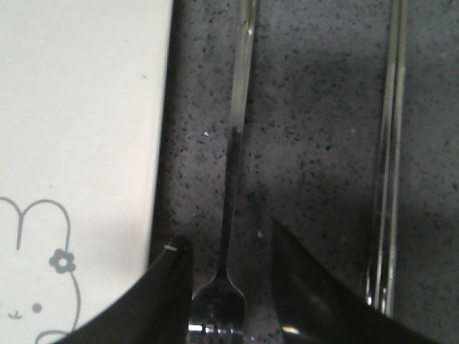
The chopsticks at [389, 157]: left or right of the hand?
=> right
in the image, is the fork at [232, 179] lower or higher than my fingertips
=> higher
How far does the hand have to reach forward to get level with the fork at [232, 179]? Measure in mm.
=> 56
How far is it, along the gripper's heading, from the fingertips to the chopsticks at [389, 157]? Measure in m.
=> 0.061
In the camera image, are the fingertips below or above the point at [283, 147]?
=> below
